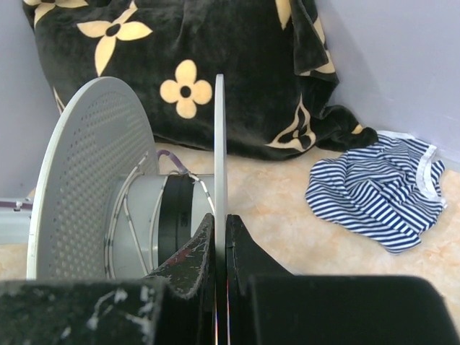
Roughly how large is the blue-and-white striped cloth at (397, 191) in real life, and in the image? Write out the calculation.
True size ~ 21.0 cm
Edge pixels: (330, 159), (439, 212)
Apparent size = sqrt((439 - 330)**2 + (212 - 159)**2) = 121 px
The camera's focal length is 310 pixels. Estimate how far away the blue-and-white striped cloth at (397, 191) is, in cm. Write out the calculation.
Distance = focal length * true size / apparent size = 310 * 21.0 / 121 = 53.8 cm
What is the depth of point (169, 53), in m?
0.573
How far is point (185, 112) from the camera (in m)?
0.616
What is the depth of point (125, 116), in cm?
18.7
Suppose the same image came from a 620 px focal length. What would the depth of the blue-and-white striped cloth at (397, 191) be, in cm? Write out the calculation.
Distance = focal length * true size / apparent size = 620 * 21.0 / 121 = 107.6 cm
